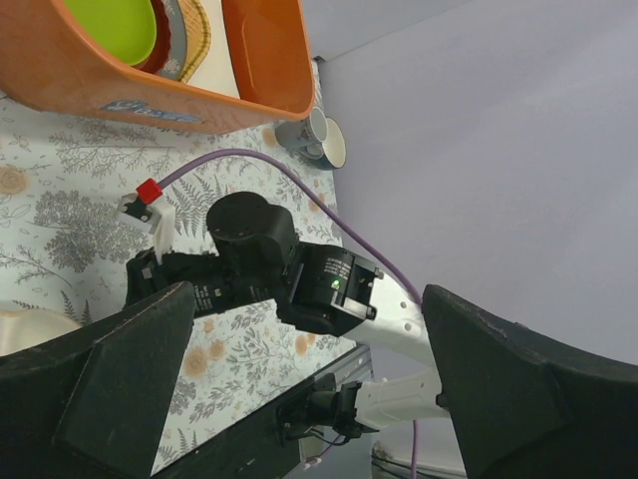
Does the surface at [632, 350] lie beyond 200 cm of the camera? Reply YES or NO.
NO
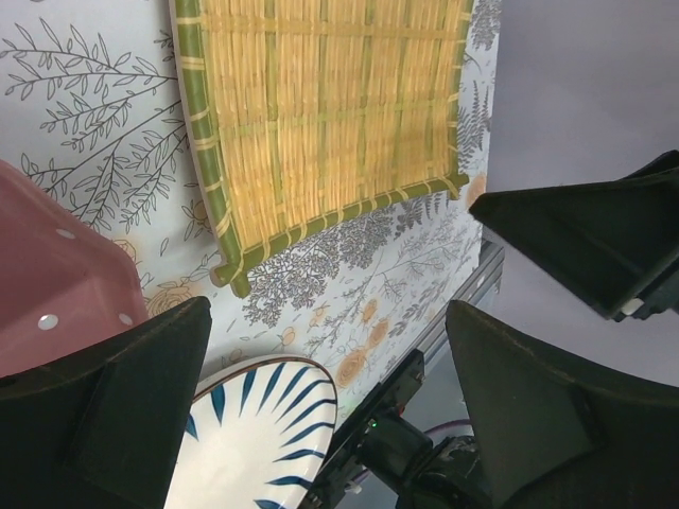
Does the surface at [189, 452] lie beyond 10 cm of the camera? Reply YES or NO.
YES
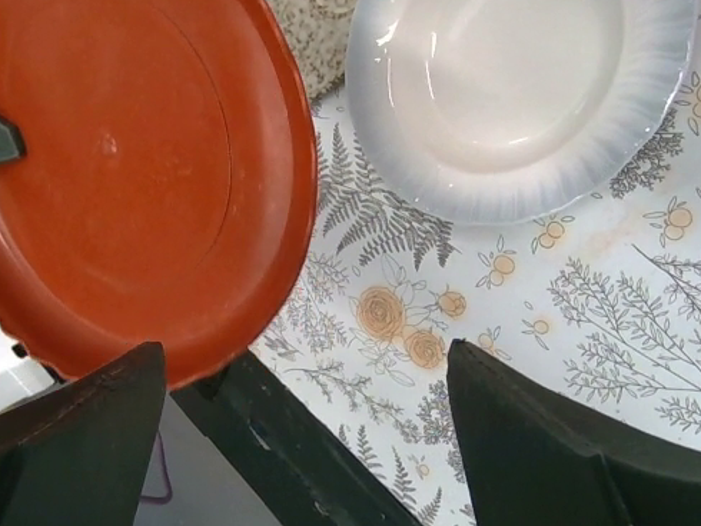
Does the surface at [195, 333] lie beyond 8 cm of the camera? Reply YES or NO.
YES
